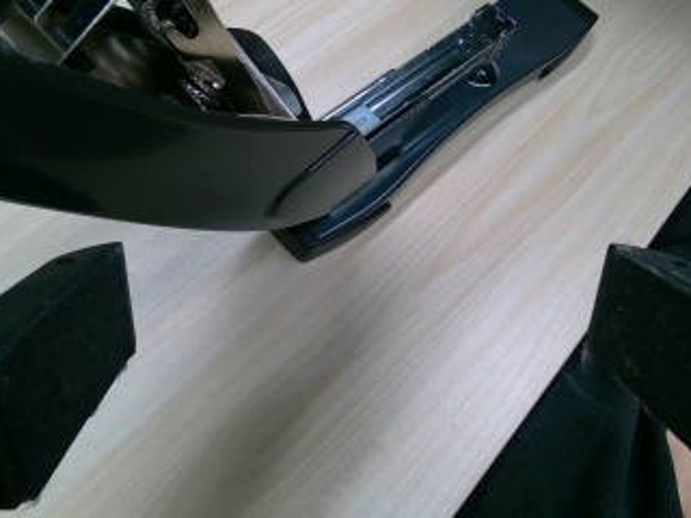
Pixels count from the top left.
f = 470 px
At what distance from the camera does point [424, 409] appear?
Answer:
7.5 inches
Compute the depth of point [469, 458] in camera coordinates.
Answer:
7.3 inches
Which is the far one, point [201, 372] or point [389, 50]?
Answer:
Point [389, 50]
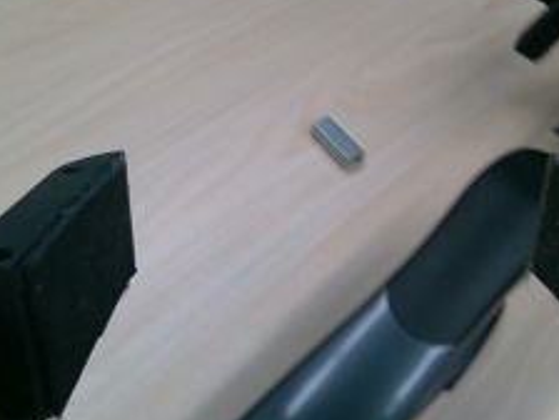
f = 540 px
At what distance from the camera does point [150, 316] appear?
Answer:
9.9 inches
Compute the depth of point [170, 328] in camera coordinates.
Answer:
9.7 inches
Which is the far one, point [430, 263] or point [53, 278]?
Answer:
Point [430, 263]
